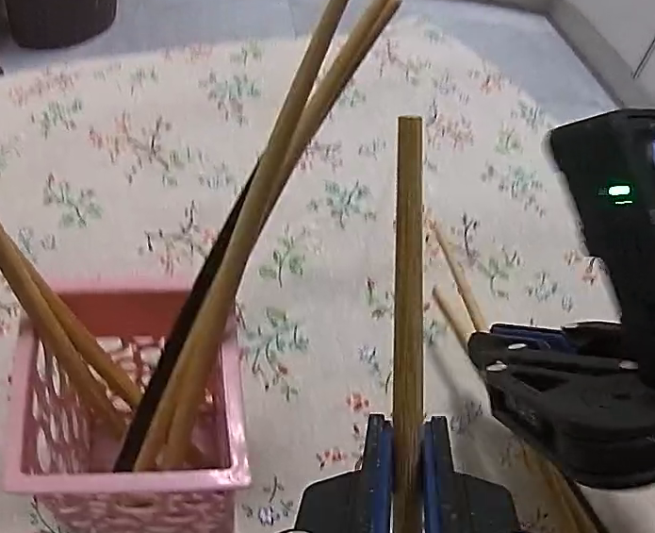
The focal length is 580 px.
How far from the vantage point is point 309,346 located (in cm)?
30.8

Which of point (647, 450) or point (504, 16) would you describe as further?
point (504, 16)

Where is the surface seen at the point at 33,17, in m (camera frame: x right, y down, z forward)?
(-0.515, -0.422, 0.838)

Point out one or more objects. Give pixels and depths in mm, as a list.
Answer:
- wooden chopstick [409, 262]: 141 mm
- floral tablecloth [110, 149]: 366 mm
- pink basket [129, 479]: 154 mm

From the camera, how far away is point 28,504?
230 millimetres

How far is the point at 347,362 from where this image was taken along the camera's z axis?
1.002 ft

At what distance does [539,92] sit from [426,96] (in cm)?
69.2

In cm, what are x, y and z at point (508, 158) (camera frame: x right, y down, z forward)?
(13.7, -8.4, 42.5)

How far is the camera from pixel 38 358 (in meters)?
0.183

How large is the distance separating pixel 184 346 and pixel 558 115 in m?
0.977

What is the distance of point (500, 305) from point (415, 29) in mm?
312

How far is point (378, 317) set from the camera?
0.328m

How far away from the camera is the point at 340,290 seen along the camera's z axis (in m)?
0.331

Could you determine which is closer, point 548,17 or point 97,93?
point 97,93

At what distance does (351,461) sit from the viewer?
271 millimetres

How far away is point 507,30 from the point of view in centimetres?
118.4

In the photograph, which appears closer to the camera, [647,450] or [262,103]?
[647,450]

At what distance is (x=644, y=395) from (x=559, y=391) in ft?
0.092
